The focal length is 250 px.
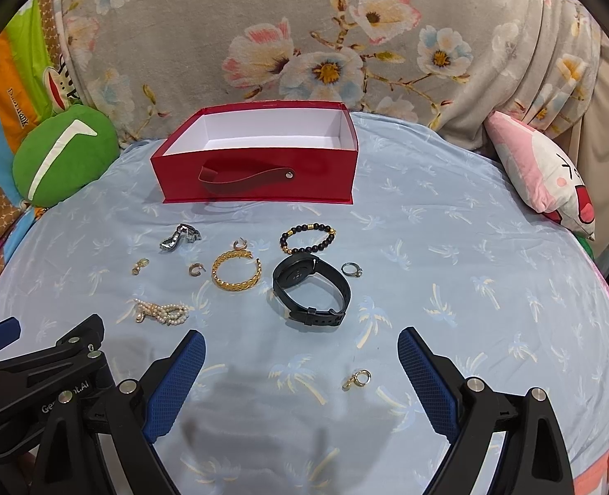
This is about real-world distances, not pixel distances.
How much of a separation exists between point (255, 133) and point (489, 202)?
552 mm

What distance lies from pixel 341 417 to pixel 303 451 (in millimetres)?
42

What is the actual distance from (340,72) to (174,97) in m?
0.438

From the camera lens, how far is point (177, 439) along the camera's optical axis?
14.9 centimetres

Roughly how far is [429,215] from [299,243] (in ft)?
0.745

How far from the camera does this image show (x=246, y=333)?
23.2 cm

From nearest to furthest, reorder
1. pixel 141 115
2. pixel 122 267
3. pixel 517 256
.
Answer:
pixel 122 267 < pixel 517 256 < pixel 141 115

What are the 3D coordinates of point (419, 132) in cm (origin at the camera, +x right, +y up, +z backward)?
(30.2, 30.8, -57.8)

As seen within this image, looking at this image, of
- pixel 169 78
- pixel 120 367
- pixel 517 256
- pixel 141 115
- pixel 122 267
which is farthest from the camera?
pixel 141 115

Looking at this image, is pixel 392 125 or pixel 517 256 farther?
pixel 392 125

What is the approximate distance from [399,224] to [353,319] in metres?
0.184

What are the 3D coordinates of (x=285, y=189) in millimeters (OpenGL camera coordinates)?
(-29, 89, -385)

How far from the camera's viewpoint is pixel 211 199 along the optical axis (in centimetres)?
40.0

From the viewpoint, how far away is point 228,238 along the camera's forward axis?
332mm

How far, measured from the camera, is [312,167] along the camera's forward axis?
35.4cm

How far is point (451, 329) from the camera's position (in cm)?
23.4

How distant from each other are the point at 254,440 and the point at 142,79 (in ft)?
2.574

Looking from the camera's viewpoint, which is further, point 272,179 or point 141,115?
point 141,115

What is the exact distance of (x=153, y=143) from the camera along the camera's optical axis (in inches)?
22.71

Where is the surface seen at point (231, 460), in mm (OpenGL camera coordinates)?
(-58, -165, -142)

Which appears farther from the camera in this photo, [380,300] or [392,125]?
[392,125]

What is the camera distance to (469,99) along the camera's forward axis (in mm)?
508

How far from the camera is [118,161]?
1.818ft
